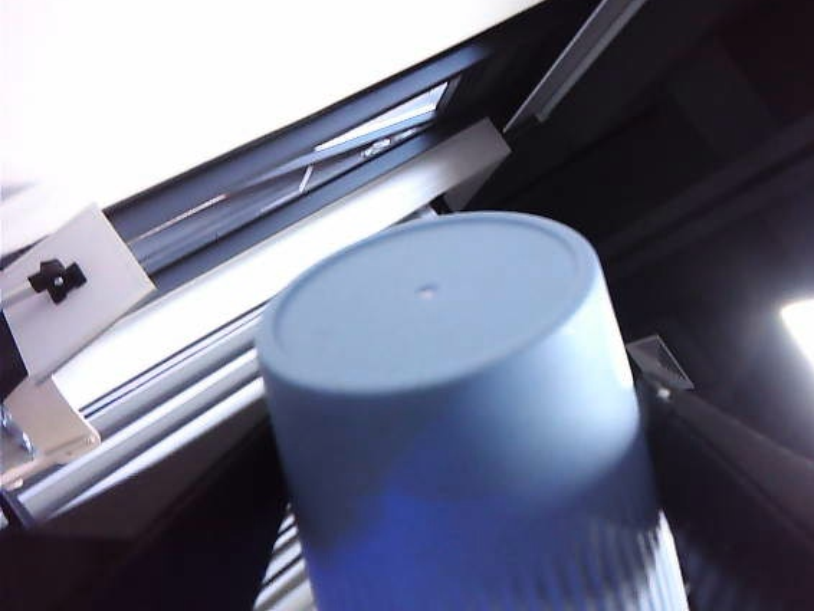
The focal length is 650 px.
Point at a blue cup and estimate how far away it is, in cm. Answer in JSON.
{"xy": [445, 396], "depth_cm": 8.6}
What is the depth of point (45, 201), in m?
1.195
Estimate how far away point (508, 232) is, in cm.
11.4
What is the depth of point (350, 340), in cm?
9.6
